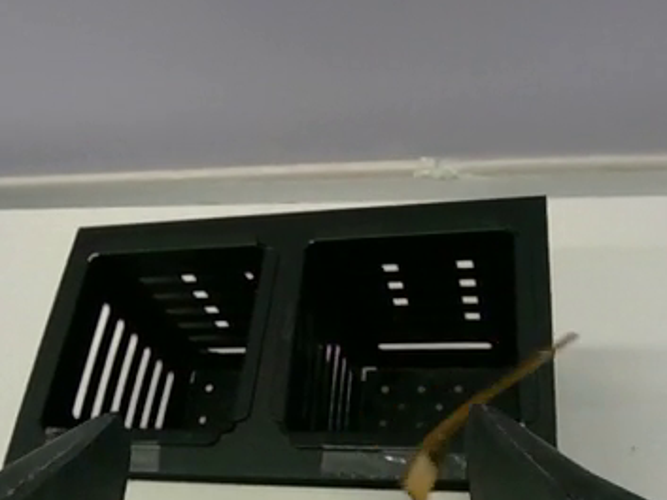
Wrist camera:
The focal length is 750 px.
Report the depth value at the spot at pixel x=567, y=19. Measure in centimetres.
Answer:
37.0 cm.
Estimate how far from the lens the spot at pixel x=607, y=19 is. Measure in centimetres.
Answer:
The camera is 36.7 cm from the spot at pixel x=607, y=19.
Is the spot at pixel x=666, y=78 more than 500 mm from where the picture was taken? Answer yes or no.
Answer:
no
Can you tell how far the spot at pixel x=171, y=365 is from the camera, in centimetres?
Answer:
The spot at pixel x=171, y=365 sits about 34.6 cm away.
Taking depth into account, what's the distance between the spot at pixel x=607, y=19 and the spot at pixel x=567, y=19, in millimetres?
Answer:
Best guess: 18 mm.
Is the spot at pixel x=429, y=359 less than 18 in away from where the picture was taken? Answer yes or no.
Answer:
yes
